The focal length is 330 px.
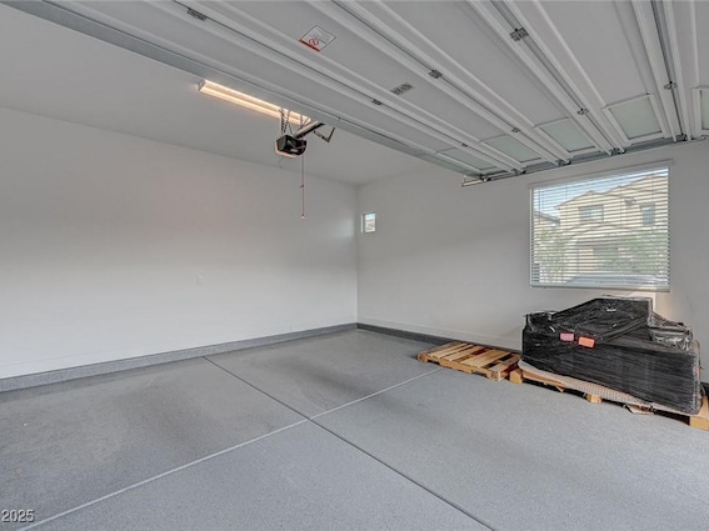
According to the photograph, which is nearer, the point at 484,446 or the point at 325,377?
the point at 484,446

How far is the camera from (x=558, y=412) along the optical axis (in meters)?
2.92

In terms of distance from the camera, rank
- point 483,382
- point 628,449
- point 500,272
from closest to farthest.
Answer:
point 628,449
point 483,382
point 500,272

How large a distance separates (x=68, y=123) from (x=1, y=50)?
1.47 metres

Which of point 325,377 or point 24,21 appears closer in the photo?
point 24,21

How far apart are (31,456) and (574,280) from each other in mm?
5402

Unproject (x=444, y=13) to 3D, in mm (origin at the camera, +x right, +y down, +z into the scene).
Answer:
(458, -1282, 1671)

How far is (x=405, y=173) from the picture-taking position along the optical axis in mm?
5991

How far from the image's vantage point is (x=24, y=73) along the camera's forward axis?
118 inches

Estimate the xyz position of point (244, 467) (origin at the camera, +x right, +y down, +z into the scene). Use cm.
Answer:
(-73, 134, 223)

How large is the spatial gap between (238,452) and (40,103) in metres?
4.07

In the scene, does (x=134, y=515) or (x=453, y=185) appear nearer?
(x=134, y=515)

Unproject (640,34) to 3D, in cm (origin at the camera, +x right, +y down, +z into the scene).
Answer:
(154, -124, 174)

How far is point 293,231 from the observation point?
6.09m

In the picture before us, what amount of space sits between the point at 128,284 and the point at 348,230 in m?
3.91

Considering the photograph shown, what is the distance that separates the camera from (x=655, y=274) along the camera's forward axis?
344 centimetres

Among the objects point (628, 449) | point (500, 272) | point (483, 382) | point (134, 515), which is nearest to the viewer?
point (134, 515)

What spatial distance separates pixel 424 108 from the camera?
2.65 meters

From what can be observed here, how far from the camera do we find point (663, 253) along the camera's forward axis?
3398 millimetres

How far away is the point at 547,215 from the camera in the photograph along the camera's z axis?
428cm

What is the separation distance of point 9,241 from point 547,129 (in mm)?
5705

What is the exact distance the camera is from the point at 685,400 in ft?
8.66

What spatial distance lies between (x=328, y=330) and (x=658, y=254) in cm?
504
